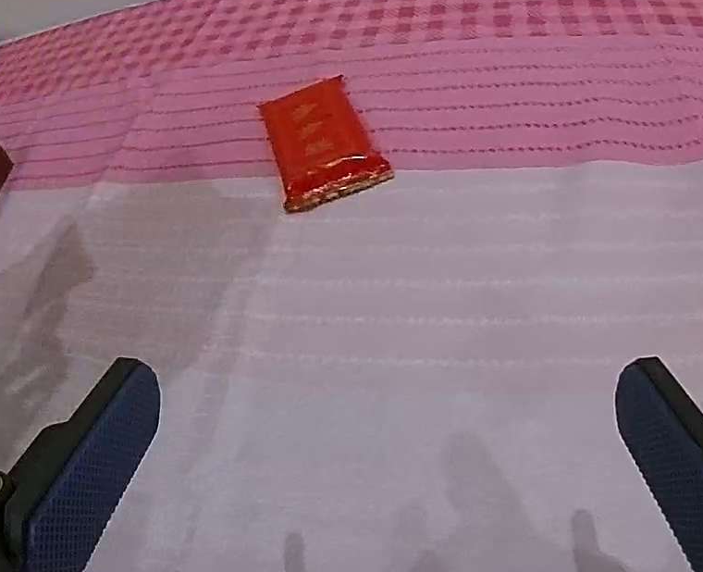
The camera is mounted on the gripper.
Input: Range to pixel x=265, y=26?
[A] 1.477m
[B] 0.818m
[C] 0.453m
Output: C
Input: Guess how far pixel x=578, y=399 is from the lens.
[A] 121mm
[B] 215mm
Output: B
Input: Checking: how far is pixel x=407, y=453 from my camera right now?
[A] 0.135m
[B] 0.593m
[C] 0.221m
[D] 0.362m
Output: C
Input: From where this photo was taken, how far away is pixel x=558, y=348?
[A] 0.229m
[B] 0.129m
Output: A
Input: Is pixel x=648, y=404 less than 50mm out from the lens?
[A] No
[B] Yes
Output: A
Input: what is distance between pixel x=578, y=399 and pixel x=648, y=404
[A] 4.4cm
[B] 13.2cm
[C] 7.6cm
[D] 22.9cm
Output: B
